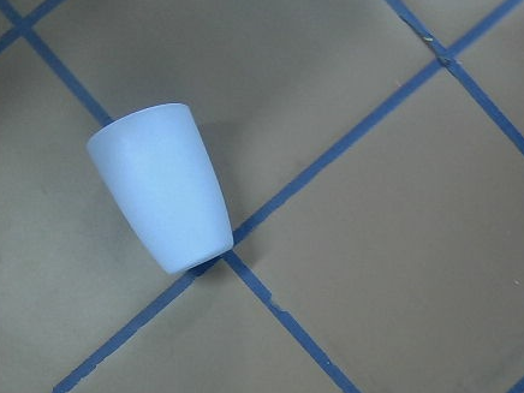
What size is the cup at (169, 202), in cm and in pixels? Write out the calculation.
True size ~ 10.8 cm
Edges: (132, 114), (196, 265)
Size in the image = sqrt((196 - 132)**2 + (265 - 114)**2) = 164 px
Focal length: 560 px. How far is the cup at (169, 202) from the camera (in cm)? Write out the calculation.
Depth = focal length * true size / size in the image = 560 * 10.8 / 164 = 36.9 cm
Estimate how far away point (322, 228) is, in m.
0.449
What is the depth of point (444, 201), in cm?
45.3
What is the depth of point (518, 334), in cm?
45.2
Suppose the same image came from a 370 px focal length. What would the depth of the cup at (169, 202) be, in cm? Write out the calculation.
Depth = focal length * true size / size in the image = 370 * 10.8 / 164 = 24.4 cm
